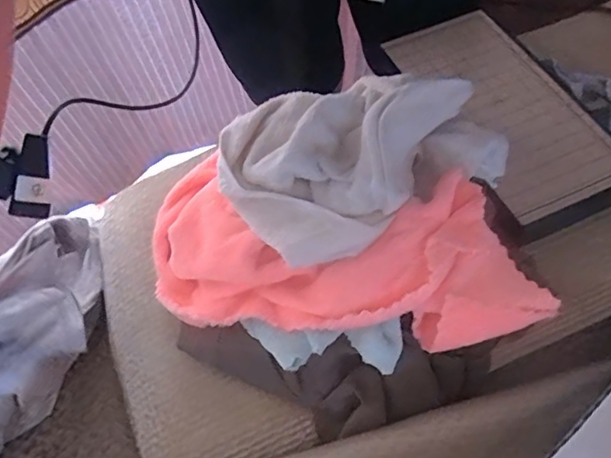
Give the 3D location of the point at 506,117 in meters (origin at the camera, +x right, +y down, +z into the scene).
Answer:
(0.202, -0.112, 0.516)

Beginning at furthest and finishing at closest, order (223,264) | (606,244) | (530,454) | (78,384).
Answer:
(78,384) > (606,244) > (530,454) > (223,264)

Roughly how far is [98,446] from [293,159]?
34.1cm

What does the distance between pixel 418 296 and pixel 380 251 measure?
1.77 inches

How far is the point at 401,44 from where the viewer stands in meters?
0.58

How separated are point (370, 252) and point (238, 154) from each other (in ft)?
0.43

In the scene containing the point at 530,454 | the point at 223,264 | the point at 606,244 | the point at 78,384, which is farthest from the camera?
the point at 78,384

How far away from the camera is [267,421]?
0.44 m

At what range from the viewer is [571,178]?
471mm

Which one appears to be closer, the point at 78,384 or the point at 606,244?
the point at 606,244

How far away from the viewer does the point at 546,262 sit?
467mm

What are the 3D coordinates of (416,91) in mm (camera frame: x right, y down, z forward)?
(88, -109, 409)

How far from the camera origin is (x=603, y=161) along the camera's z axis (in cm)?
47.3

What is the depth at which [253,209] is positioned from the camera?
405mm

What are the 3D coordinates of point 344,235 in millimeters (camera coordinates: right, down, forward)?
(29, 5, 388)

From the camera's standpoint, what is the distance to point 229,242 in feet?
1.30

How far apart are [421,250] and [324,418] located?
0.536 feet

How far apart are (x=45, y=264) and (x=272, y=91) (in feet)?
1.09

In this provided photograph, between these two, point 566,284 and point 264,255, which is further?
point 566,284

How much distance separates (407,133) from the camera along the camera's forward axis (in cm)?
41.0

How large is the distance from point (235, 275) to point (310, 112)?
0.14 metres

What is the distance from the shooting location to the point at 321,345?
39.9 centimetres

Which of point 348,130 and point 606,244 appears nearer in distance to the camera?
point 348,130
